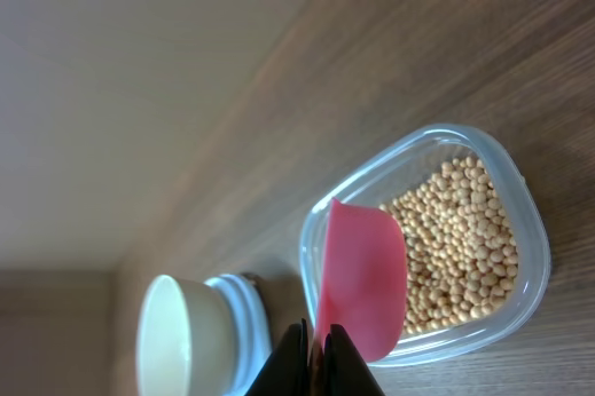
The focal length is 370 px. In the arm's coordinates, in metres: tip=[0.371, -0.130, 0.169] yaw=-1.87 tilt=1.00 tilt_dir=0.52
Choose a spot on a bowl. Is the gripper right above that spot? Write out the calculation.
Bowl: at (398, 169)
Going straight down, the gripper lands at: (506, 313)
Offset right in the image ≈ -0.063 m
Offset up in the image ≈ 0.082 m
Image right, in the arm's axes = (cos(yaw), sin(yaw)) = (cos(-1.87), sin(-1.87)) = (-0.295, -0.956)
Image up, in the arm's axes = (-sin(yaw), cos(yaw)) = (0.956, -0.295)
Move = offset right × image right + offset up × image up = -0.063 × (-0.295, -0.956) + 0.082 × (0.956, -0.295) = (0.097, 0.036) m
Target = tip + move = (0.371, -0.130) + (0.097, 0.036) = (0.468, -0.094) m
Length of the move = √(0.097² + 0.036²) = 0.103 m
Lined up (within 0.02 m)? 0.103 ≥ 0.02, so no
